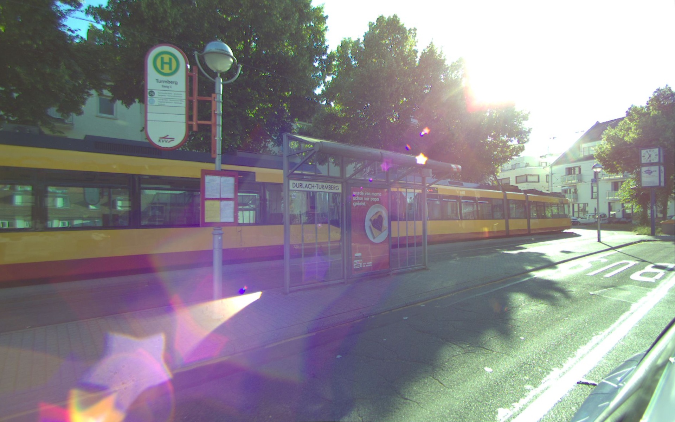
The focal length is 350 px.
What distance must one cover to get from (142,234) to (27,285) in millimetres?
2326

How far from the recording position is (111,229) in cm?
827

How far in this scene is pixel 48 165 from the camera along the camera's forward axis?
25.0 ft

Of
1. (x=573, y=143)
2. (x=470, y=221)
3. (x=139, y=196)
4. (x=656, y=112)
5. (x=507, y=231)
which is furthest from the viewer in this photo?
(x=573, y=143)

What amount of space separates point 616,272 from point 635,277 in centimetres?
75

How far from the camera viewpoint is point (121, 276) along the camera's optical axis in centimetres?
808

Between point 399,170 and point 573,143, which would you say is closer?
point 399,170

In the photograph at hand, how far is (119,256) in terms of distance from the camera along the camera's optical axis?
27.5 ft

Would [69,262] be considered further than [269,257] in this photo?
No

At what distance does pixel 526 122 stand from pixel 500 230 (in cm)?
1126

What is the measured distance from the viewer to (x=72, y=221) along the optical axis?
7.82 meters

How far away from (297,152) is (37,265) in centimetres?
618

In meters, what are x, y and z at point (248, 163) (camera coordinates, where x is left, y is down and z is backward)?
(2.63, -1.30, -10.78)

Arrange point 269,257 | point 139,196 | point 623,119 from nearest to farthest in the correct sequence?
point 139,196, point 269,257, point 623,119

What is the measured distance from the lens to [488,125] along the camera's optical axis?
1017 inches

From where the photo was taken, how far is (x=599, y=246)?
14158mm

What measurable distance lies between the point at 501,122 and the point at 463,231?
1105 cm

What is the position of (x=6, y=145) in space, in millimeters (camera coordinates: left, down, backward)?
(6750, -1224, -7210)

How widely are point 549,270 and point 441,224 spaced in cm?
809

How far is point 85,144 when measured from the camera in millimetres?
8168

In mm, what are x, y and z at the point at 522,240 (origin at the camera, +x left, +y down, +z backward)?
(-10265, 1762, -18938)

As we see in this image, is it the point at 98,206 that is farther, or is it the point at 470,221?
the point at 470,221

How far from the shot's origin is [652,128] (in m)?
27.9
